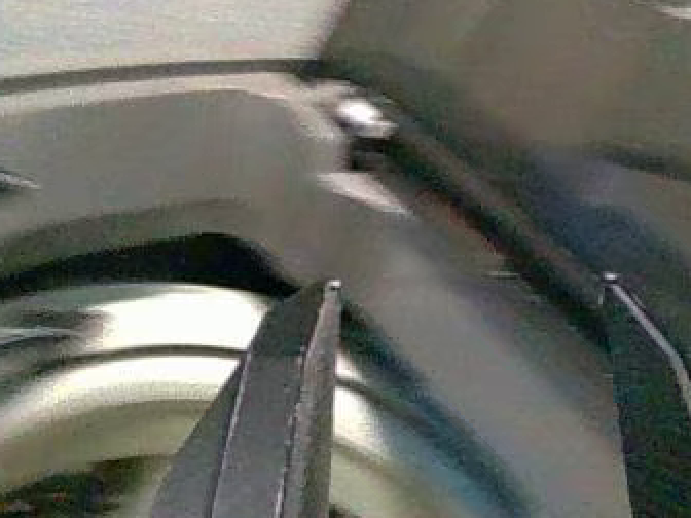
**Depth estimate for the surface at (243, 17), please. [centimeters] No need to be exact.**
61 centimeters.

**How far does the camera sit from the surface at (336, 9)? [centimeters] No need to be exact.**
44 centimeters.

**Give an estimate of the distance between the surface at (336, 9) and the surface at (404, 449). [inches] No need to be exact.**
10 inches.

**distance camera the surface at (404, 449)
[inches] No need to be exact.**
20 inches.

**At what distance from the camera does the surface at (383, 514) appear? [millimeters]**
519 millimeters.

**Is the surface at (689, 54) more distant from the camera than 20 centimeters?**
Yes.

